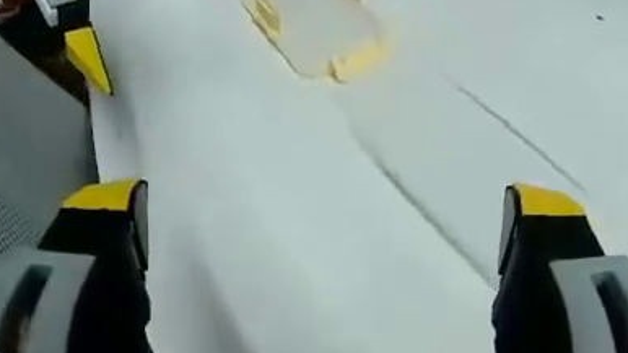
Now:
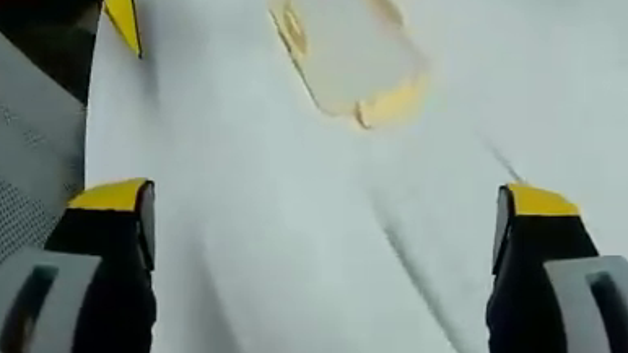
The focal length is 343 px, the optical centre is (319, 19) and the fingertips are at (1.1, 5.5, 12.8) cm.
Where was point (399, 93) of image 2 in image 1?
[367, 52]
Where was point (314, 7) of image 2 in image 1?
out of view
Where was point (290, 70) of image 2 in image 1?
[267, 47]
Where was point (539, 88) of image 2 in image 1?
[496, 37]
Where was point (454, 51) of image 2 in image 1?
[412, 15]
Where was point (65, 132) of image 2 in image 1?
[75, 133]
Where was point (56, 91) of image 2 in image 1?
[62, 97]
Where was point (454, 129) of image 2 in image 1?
[421, 75]
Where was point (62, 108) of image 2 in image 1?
[69, 112]
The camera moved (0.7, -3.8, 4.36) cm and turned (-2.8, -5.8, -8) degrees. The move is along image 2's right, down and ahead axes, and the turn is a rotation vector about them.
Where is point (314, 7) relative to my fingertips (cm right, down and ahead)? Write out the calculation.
Match in image 1: out of view, so can't triangulate
Depth by eye ≈ 37.2 cm
Right of the camera = (x - centre x) · depth / focal length = (314 - 319) · 37.2 / 343 = -0.5 cm
Down from the camera = (y - centre y) · depth / focal length = (7 - 19) · 37.2 / 343 = -1.3 cm
From the fingertips = (right, down, depth) - fingertips = (-0.5, -1.3, 37.2) - (1.1, 5.5, 12.8) = (-1.6, -6.8, 24.4) cm
Would closing now pinch that exact spot? no
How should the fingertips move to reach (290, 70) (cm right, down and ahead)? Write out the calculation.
Match in image 1: (267, 47)
Lens distortion: small
Without the rotation = (267, 47) rotated by (2.8, 5.8, 8) degrees = (300, 25)
Disparity in y = 25 - 70 = -45 px
Pixels from centre = 25 - 19 = 6 px
Depth = (focal length · move down - pixels from centre · move ahead) / disparity = (343 · (-3.8) - 6 · 4.36) / (-45) = (-1303.4 - 26.16) / (-45) = -1329.56 / (-45) = 29.5 cm
Right of the camera = (x - centre x) · depth / focal length = (290 - 319) · 29.5 / 343 = -2.5 cm
Down from the camera = (y - centre y) · depth / focal length = (70 - 19) · 29.5 / 343 = 4.4 cm
From the fingertips = (right, down, depth) - fingertips = (-2.5, 4.4, 29.5) - (1.1, 5.5, 12.8) = (-3.6, -1.1, 16.7) cm
Would closing now pinch that exact spot? no
